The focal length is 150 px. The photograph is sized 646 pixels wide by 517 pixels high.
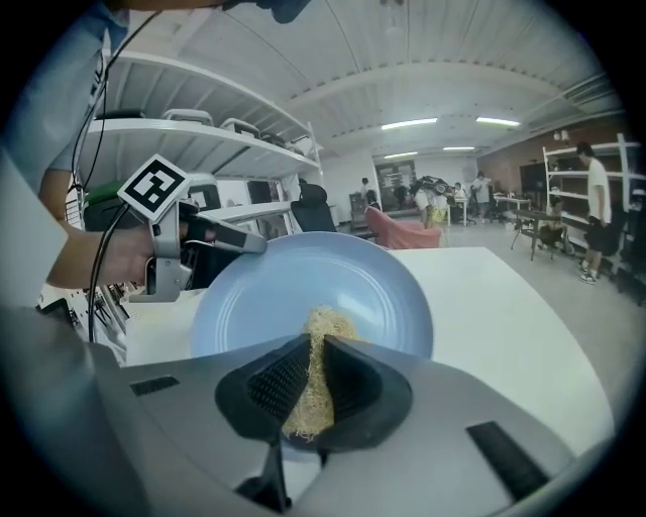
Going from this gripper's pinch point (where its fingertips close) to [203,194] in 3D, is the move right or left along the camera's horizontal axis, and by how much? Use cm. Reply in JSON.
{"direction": "left", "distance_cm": 59.4}

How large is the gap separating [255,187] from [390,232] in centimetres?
215.6

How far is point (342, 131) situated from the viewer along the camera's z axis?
10.571 ft

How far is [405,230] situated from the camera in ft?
4.16

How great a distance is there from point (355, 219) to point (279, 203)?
4.62 metres

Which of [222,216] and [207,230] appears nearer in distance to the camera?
[207,230]

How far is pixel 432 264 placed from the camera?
0.31 meters

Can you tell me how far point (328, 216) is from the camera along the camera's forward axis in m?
1.35

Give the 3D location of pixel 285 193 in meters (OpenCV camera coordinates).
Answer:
(-0.473, -0.925, 1.898)

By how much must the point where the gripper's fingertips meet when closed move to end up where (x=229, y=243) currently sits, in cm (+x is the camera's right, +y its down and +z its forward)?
(-10.7, -7.7, 6.8)

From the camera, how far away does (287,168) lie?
1413mm

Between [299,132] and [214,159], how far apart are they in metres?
1.08

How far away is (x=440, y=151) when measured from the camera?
3.79 meters

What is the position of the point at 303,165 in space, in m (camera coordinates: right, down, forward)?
(-0.181, -1.015, 1.420)

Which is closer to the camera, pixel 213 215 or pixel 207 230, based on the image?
pixel 207 230

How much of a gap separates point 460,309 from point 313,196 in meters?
1.14

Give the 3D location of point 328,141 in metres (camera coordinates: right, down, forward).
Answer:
(0.222, -3.466, 3.698)

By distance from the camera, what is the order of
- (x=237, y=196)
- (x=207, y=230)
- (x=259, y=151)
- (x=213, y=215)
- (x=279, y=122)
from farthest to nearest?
1. (x=237, y=196)
2. (x=279, y=122)
3. (x=259, y=151)
4. (x=213, y=215)
5. (x=207, y=230)

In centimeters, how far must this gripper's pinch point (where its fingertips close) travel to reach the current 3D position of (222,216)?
71.3

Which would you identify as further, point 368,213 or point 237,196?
point 237,196

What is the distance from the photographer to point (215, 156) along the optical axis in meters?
0.76

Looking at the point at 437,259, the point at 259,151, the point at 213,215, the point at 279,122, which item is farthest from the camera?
the point at 279,122

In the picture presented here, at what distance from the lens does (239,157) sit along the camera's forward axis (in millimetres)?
868

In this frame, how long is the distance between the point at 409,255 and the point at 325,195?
3.481 ft

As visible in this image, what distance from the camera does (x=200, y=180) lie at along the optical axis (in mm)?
605

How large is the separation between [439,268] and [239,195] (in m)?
4.22
